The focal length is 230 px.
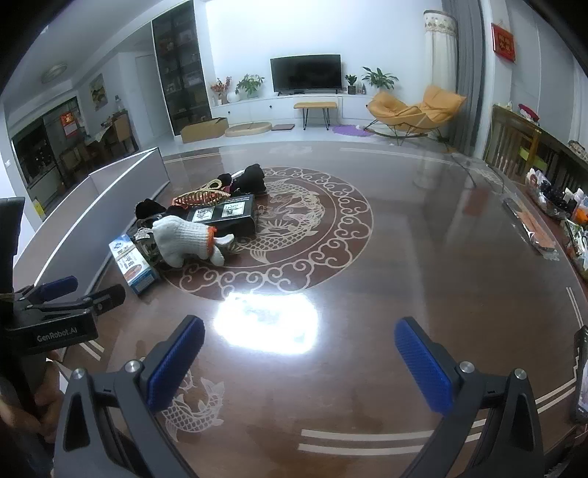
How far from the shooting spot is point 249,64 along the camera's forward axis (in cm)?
201.9

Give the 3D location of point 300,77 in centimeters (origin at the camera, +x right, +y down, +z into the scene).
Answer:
(0.5, -204.4, 209.6)

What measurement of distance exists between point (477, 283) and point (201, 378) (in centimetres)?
32.1

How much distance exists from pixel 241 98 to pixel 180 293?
9.752 feet

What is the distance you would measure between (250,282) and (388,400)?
18.6 centimetres

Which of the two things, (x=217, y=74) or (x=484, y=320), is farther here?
(x=217, y=74)

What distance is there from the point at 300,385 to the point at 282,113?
276.3 centimetres

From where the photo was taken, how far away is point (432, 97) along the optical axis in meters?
1.566

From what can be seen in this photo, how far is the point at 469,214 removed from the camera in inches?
12.20

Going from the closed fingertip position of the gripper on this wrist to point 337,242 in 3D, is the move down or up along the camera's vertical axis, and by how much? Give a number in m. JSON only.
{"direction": "up", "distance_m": 0.049}

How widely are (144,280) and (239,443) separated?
0.724 feet

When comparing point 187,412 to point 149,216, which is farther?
point 149,216

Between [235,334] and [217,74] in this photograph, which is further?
[217,74]

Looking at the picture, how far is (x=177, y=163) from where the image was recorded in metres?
0.589

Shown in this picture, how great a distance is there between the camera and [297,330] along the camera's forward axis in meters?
0.206

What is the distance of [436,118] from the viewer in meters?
1.433

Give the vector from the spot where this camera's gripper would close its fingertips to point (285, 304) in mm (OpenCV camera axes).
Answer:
(-16, 16, 99)

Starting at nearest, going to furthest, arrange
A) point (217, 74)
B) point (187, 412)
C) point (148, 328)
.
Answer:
point (187, 412) → point (148, 328) → point (217, 74)

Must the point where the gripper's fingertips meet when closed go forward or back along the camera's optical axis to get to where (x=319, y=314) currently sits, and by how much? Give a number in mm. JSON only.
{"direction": "forward", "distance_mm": 88}

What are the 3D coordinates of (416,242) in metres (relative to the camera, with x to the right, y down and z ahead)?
(0.154, -0.014, 0.274)

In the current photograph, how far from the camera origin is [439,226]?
0.294 meters

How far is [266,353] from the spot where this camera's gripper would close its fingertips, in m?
0.088

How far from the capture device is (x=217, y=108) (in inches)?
92.27

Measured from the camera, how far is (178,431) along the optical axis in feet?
0.440

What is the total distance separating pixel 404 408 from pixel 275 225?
0.895ft

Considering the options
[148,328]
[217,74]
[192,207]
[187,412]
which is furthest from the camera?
[217,74]

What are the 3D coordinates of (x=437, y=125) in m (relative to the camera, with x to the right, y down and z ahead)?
(1.161, -1.072, 1.453)
